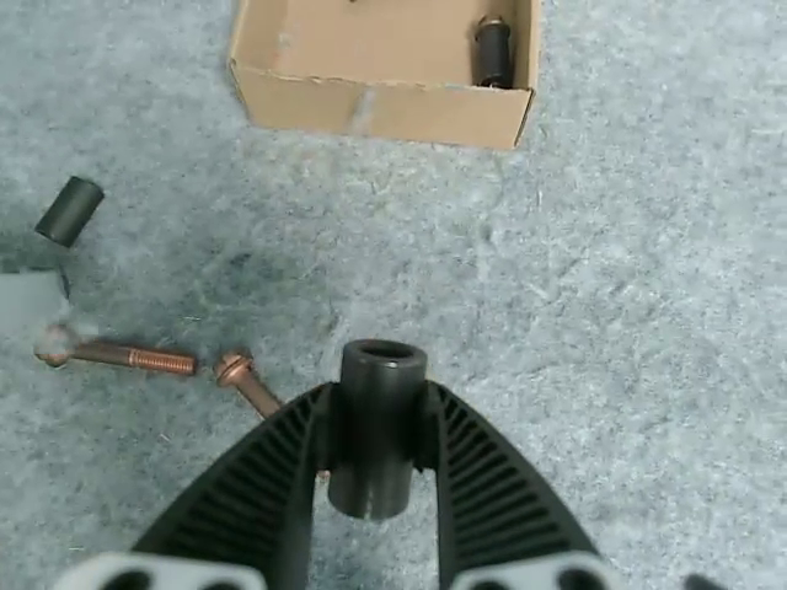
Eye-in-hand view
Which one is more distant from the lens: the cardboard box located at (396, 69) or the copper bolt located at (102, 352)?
cardboard box
